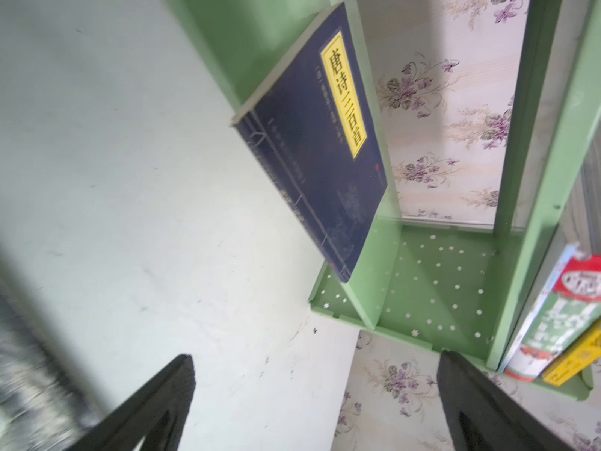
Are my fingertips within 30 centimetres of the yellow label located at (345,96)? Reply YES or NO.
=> YES.
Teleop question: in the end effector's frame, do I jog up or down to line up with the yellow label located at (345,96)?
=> Up.
